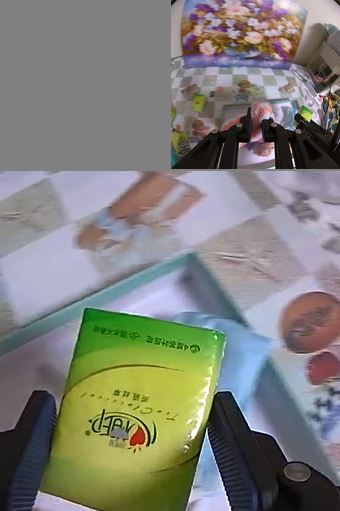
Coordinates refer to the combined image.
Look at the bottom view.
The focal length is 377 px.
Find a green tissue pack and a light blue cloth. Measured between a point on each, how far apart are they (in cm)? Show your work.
Green tissue pack: pixel (136, 417), depth ≈ 10.8 cm
Light blue cloth: pixel (237, 359), depth ≈ 18.9 cm
Offset in the image plane ≈ 5.5 cm
Depth offset = 18.9 - 10.8 = 8.1 cm
Total distance = √(offset in the image plane² + depth offset²) = √(5.5² + 8.1²) = 9.8 cm
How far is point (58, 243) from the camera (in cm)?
28.8
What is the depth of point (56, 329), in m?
0.24
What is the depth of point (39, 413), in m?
0.11
